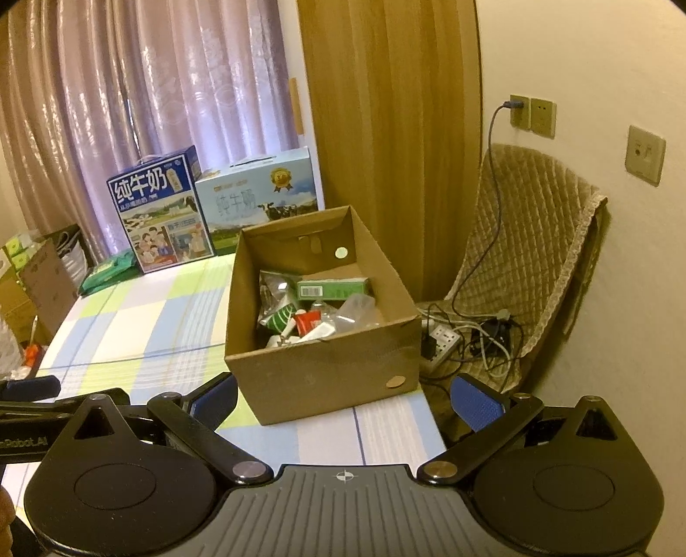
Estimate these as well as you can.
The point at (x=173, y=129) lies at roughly 1387 mm from the camera.
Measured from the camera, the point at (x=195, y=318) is 594 mm away.
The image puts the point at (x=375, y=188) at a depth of 915 mm.
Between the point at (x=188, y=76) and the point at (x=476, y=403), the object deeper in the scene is the point at (x=188, y=76).
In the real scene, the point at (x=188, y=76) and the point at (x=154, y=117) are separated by 271 mm, point to point.
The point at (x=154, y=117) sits 1317 mm from the camera.
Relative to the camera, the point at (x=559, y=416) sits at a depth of 69 mm.
